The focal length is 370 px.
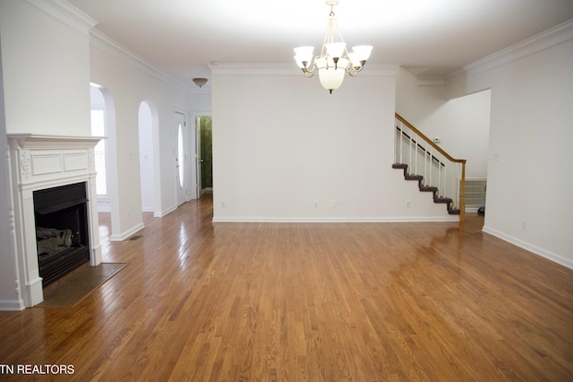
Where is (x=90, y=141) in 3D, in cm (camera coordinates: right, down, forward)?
(-216, -54, 411)

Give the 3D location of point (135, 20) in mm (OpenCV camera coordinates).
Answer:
(-1662, -1871, 4093)

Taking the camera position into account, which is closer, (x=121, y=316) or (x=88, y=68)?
(x=121, y=316)

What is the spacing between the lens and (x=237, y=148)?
6.61m

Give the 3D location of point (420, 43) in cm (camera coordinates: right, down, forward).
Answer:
(181, -199, 504)

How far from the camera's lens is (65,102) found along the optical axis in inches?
149

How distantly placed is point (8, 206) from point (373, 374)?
306 cm

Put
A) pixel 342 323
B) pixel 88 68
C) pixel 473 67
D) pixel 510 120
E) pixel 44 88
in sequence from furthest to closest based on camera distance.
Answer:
pixel 473 67
pixel 510 120
pixel 88 68
pixel 44 88
pixel 342 323

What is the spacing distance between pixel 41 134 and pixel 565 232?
565 centimetres

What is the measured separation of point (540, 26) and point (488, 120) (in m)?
3.89

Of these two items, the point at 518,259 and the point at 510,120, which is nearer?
the point at 518,259

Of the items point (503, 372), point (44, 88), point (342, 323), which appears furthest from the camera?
point (44, 88)

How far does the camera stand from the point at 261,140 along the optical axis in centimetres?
662

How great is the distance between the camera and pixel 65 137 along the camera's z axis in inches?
139

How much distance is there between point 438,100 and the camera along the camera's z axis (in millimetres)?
7763

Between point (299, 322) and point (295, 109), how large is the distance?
4.40 metres

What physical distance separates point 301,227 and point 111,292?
346cm

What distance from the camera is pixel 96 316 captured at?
9.94 feet

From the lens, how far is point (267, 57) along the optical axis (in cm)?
585

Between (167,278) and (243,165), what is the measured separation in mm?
3098

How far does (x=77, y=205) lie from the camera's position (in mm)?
4103

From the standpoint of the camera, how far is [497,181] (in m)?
5.72
